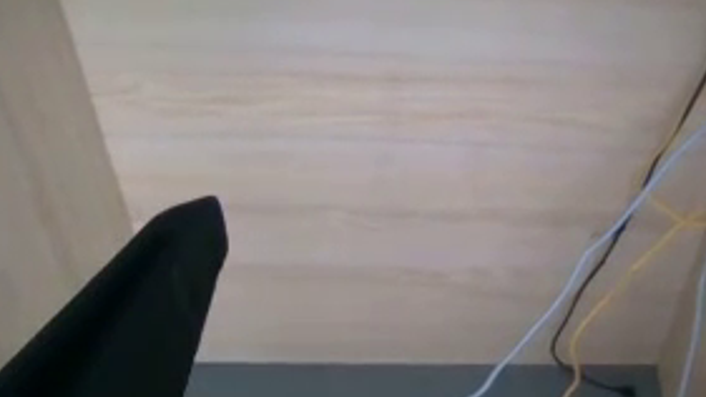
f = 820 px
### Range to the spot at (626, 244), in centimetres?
Roughly 101.4 centimetres from the viewpoint.

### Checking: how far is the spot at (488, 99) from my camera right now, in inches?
35.3 inches from the camera.

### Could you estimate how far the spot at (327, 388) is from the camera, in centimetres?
That's 117.2 centimetres.

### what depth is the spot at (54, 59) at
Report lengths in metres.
It's roughly 0.850 metres from the lens.

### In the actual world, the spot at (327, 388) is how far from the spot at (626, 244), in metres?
Around 0.453 metres, point to point.

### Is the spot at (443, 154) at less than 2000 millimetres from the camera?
yes

